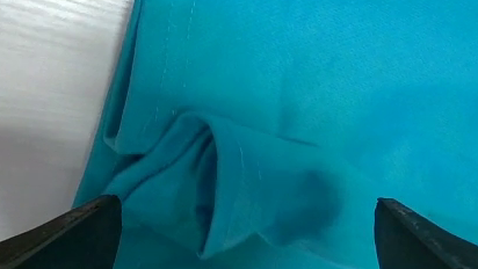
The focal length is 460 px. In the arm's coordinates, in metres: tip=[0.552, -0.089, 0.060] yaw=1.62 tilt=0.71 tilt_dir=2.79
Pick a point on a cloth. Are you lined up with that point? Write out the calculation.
Cloth: pixel (323, 62)
Going straight down, the gripper lands at: (224, 183)
Offset right in the picture ≈ 0.045 m
Offset up in the picture ≈ 0.045 m
Picture right, in the arm's axes = (cos(yaw), sin(yaw)) = (cos(1.62), sin(1.62)) = (-0.049, 0.999)
Picture up, in the arm's axes = (-sin(yaw), cos(yaw)) = (-0.999, -0.049)
Move = offset right * picture right + offset up * picture up = 0.045 * (-0.049, 0.999) + 0.045 * (-0.999, -0.049) = (-0.047, 0.043) m
Goal = tip + move = (0.552, -0.089) + (-0.047, 0.043) = (0.505, -0.046) m
Length of the move = sqrt((-0.047)^2 + 0.043^2) = 0.064 m
Lined up (within 0.02 m)? 0.064 >= 0.02, so no
